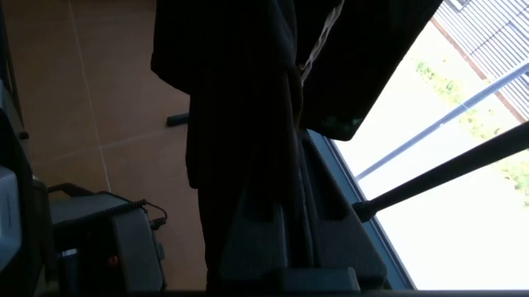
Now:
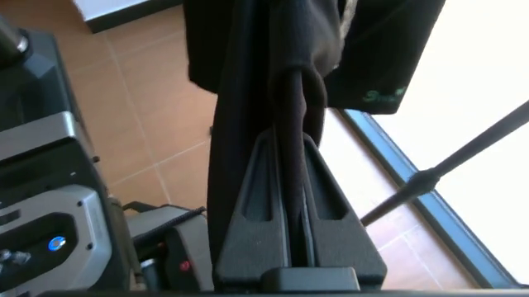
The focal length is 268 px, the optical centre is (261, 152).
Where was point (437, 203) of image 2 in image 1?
[372, 227]
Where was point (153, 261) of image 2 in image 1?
[76, 251]
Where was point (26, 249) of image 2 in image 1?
out of view
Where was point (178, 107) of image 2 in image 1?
[137, 91]
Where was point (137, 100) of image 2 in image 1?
[92, 74]
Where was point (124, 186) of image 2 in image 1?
[59, 165]
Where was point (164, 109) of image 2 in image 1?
[121, 89]
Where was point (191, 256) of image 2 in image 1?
[121, 251]
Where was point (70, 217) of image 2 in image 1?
out of view
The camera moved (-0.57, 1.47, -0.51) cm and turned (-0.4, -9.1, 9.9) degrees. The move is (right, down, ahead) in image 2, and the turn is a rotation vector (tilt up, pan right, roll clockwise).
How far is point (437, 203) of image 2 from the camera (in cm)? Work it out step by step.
Same point in image 1: (372, 227)
Lens distortion: small
With the camera's turn undone = (372, 227) rotated by (0.4, 9.1, -9.9) degrees = (438, 206)
Shift in y = 206 - 203 = 3 px, too small to triangulate
Depth by eye ≈ 118.6 cm
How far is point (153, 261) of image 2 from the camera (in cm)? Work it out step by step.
Same point in image 1: (76, 251)
Lens distortion: small
With the camera's turn undone = (76, 251) rotated by (0.4, 9.1, -9.9) degrees = (150, 265)
Shift in y = 265 - 261 = 4 px, too small to triangulate
Depth by eye ≈ 93.2 cm
